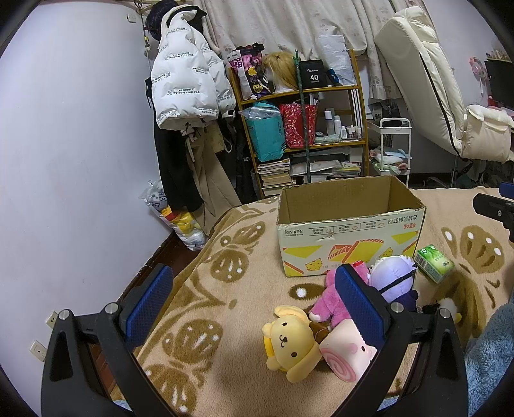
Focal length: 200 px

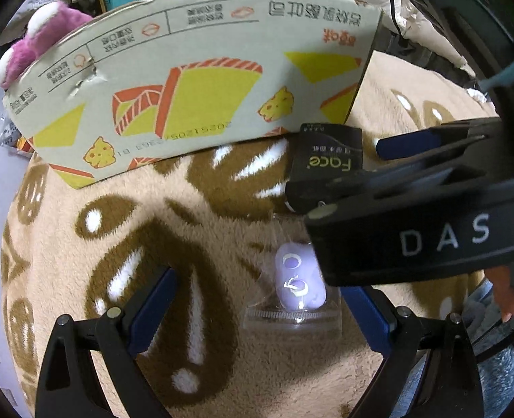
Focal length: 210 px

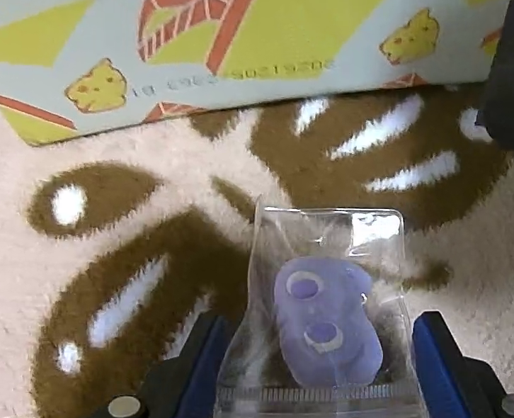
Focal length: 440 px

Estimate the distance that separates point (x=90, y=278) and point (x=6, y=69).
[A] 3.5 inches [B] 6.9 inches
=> A
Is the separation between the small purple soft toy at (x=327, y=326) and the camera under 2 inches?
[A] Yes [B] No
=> B
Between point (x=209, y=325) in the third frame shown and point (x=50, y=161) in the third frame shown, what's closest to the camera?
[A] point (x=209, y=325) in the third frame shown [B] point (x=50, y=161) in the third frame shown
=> A
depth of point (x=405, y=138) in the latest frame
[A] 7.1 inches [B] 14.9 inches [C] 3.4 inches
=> A
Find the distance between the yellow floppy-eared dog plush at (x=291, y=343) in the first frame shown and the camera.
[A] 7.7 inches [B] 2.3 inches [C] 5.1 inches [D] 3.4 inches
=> A
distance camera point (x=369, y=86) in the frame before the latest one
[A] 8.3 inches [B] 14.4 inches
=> A
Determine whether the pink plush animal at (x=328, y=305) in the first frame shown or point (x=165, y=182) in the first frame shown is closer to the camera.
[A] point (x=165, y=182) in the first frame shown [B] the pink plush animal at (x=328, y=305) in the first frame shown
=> B
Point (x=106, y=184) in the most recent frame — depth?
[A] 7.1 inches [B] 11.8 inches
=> A
